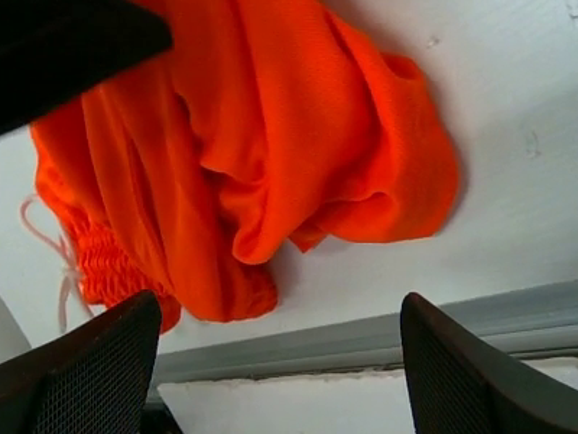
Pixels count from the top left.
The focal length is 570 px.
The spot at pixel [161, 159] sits 26cm from the camera.
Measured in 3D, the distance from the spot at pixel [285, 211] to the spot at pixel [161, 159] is 7cm.
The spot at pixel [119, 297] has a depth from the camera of 38cm.
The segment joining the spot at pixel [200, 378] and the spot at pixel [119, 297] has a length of 13cm.
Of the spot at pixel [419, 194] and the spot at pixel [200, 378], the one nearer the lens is the spot at pixel [419, 194].
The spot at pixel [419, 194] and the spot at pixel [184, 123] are 11cm apart.
